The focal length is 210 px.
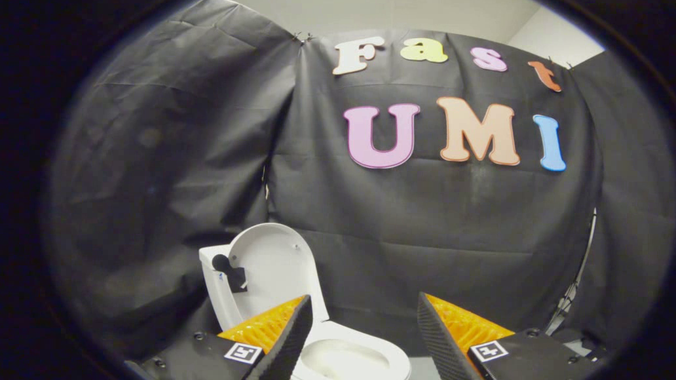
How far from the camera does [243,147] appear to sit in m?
0.815

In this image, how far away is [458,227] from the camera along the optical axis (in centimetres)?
66.6

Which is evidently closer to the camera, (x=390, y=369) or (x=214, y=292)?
(x=390, y=369)

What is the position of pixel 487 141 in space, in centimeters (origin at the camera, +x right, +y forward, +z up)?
(53.0, 63.4, 22.8)

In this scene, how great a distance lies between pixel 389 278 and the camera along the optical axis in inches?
29.45

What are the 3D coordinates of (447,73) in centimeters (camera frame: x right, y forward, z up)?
(42.2, 69.6, 58.8)

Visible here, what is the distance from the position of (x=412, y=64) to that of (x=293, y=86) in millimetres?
566

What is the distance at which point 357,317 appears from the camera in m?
0.787

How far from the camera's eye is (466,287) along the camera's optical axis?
625 millimetres

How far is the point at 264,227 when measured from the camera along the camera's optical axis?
597mm

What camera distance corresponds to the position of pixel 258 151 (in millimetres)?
881

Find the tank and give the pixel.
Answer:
[217, 293]

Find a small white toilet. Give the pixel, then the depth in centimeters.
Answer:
(338, 371), 43.1 centimeters

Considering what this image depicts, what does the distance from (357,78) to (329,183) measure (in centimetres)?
55.2

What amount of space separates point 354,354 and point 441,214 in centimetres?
61.3

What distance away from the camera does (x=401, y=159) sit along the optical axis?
75.9 cm

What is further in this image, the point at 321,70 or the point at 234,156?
the point at 321,70

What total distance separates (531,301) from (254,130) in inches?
57.31

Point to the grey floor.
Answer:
(424, 377)

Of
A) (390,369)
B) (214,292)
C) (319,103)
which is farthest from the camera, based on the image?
(319,103)
